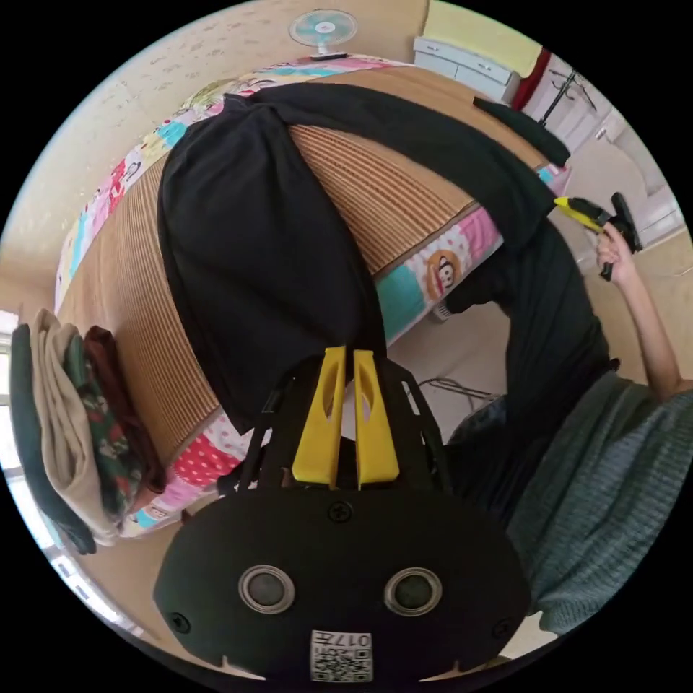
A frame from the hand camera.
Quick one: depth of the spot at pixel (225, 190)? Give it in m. 0.233
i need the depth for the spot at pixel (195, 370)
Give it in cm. 23.6
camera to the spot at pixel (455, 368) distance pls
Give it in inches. 36.7
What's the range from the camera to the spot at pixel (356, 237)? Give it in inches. 9.7
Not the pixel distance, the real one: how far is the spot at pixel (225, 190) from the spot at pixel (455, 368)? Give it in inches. 42.3
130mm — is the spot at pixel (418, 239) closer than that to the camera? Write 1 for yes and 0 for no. 0
